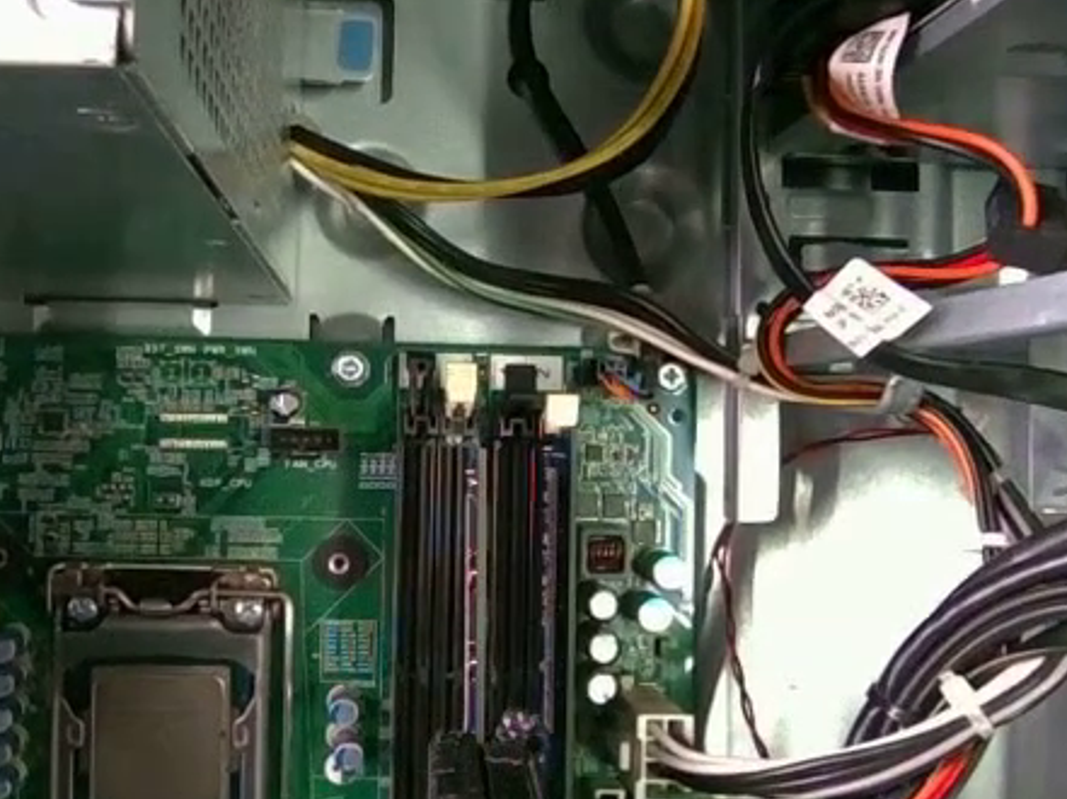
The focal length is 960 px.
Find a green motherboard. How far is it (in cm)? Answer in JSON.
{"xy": [25, 628], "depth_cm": 20.8}
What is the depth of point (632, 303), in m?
0.214
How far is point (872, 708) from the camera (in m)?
0.179
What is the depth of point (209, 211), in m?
0.125
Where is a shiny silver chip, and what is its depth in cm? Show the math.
Pixel: (160, 729)
Edge pixels: (90, 740), (231, 740)
Apparent size = 231 - 90 = 141 px
Actual size ≈ 3.0 cm
Depth = focal length × actual size / apparent size = 960 × 3.0 / 141 = 20.4 cm
